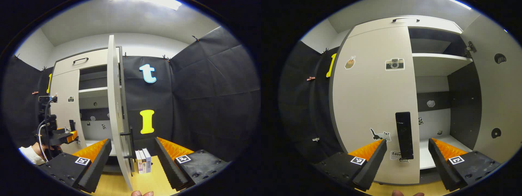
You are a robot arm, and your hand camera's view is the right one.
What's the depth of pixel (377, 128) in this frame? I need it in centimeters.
21.3 cm
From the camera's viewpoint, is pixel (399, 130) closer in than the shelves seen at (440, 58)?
yes
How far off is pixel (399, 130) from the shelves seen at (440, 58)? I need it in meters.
0.282 m
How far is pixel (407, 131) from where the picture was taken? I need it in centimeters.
16.6 cm
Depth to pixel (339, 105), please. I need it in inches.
9.2 in
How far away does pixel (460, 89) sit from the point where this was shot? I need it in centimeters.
32.9 cm
